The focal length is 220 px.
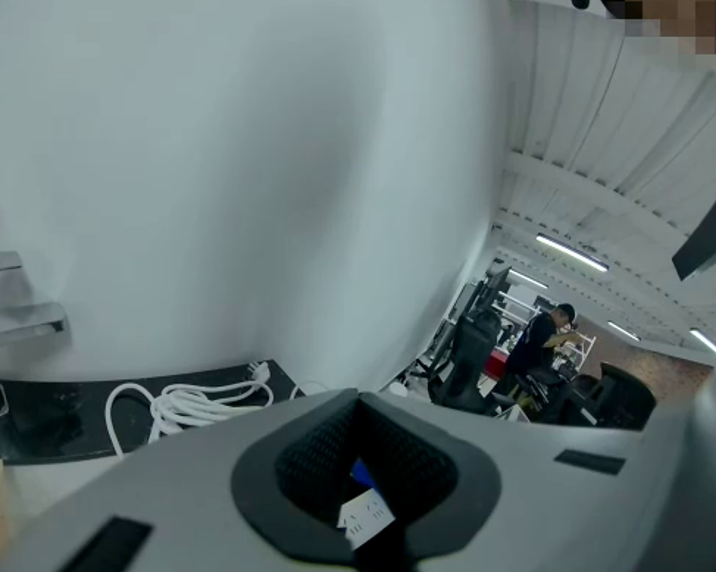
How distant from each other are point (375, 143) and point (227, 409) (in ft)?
2.644

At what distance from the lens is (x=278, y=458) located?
0.175 feet

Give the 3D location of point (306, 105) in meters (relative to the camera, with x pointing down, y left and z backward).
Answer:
(-0.398, 0.114, -0.401)

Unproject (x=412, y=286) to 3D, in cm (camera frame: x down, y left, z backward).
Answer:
(0.1, -39.9, -159.9)

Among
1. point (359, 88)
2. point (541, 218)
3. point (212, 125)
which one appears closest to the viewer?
point (212, 125)

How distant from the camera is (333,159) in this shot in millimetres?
539

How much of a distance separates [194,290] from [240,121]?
352mm

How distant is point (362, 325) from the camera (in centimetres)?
120.5

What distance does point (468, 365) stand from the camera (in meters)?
2.095

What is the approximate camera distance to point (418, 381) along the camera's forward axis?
11.493ft

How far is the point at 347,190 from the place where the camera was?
638 mm

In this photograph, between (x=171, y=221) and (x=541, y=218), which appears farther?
(x=541, y=218)

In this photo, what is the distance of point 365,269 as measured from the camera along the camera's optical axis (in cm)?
94.8

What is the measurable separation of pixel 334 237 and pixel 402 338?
1749 mm

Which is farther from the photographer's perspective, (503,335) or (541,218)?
(503,335)

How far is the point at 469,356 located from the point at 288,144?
7.786 feet

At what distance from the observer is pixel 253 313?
1.886ft

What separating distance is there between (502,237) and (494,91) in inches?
191.91

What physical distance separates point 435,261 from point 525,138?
2.450 meters

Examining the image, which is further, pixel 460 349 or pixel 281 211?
pixel 460 349

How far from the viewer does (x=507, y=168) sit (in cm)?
286.6

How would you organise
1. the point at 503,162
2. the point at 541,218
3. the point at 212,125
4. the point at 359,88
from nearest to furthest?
1. the point at 212,125
2. the point at 359,88
3. the point at 503,162
4. the point at 541,218

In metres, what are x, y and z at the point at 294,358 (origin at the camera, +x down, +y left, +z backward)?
(0.282, 0.247, -0.828)
